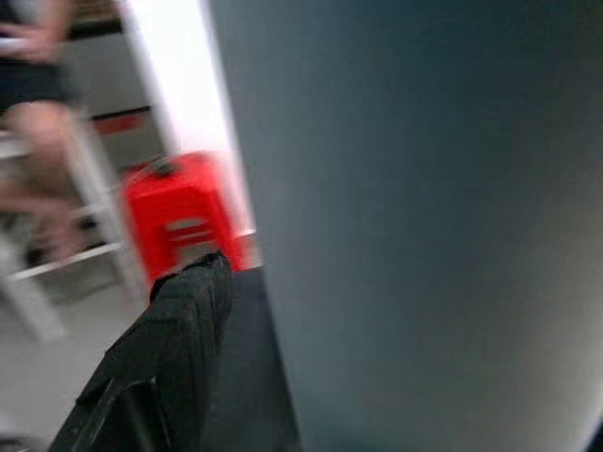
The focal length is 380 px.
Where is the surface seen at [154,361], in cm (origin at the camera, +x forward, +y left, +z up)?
(6.3, 2.4, -2.3)

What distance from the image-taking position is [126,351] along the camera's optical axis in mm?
66

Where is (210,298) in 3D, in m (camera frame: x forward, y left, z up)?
(0.084, 0.020, -0.017)

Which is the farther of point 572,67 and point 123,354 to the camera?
point 123,354

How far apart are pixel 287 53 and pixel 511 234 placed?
3.9 centimetres

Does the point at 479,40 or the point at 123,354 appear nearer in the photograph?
the point at 479,40

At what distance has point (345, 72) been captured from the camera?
0.04 meters

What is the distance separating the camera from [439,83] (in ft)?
0.12

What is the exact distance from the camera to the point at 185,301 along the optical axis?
78 millimetres

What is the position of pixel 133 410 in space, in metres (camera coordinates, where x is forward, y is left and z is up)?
(0.060, 0.026, -0.030)

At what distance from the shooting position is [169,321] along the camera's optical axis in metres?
0.07

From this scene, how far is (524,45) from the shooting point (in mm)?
33

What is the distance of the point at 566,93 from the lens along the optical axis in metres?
0.03

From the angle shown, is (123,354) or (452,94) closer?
(452,94)

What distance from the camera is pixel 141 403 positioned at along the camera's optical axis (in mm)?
61

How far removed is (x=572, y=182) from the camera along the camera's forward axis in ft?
0.12

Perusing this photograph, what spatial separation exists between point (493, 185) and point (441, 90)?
1.1 centimetres
